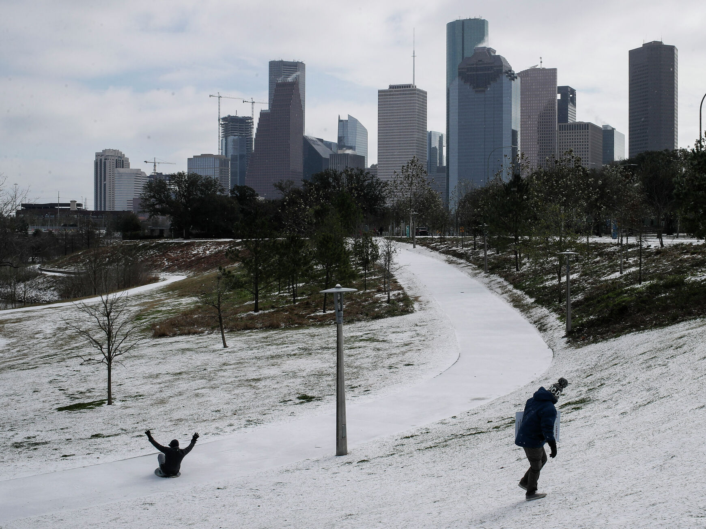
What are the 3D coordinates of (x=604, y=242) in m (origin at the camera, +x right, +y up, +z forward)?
(21.57, 1.88, 51.68)

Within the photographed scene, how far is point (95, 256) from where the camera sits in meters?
72.3

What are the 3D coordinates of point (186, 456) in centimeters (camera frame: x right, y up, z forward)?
(-403, -465, 1480)

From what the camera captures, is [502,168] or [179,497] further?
[502,168]

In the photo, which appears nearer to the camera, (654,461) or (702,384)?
(654,461)

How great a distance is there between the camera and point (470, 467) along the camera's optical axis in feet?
37.4

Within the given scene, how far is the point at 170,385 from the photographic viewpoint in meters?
23.0

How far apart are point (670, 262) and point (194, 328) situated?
28114 mm

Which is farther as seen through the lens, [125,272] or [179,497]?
[125,272]

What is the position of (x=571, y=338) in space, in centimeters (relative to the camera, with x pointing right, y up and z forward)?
(919, -311, 2541)

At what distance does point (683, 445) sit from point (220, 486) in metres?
8.61

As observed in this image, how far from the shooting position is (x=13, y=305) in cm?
6151

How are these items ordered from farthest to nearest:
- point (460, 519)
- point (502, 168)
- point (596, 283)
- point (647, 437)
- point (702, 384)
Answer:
point (502, 168) > point (596, 283) > point (702, 384) > point (647, 437) > point (460, 519)

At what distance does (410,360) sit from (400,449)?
10762mm

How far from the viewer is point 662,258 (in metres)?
35.9

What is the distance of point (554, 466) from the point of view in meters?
10.3

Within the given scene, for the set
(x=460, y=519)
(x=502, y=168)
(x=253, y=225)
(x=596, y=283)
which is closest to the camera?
(x=460, y=519)

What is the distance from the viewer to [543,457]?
337 inches

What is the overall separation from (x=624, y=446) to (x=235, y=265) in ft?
219

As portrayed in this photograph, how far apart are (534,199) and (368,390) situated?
112 ft

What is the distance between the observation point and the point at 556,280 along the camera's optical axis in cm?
3853

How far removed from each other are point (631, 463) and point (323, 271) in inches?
1406

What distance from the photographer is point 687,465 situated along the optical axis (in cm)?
829
